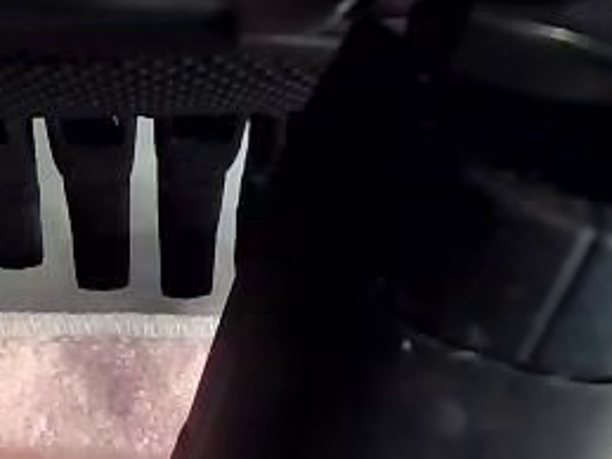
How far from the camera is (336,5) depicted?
56 mm

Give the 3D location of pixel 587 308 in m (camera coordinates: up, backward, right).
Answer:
(-0.005, -0.045, 0.017)

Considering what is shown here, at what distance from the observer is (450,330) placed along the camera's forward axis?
0.149ft

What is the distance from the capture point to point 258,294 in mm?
52

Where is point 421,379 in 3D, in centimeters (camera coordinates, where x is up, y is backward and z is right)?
(-1.0, -4.6, 0.7)

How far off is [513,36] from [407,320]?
19 millimetres

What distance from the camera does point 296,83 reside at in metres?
0.074

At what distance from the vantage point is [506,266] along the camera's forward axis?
4.4 centimetres

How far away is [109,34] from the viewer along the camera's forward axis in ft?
0.189

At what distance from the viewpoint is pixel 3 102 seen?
0.244ft

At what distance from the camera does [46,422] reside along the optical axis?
0.188 meters

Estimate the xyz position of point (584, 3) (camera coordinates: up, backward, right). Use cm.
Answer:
(1.4, -5.1, 1.7)

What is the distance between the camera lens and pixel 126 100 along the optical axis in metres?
0.076
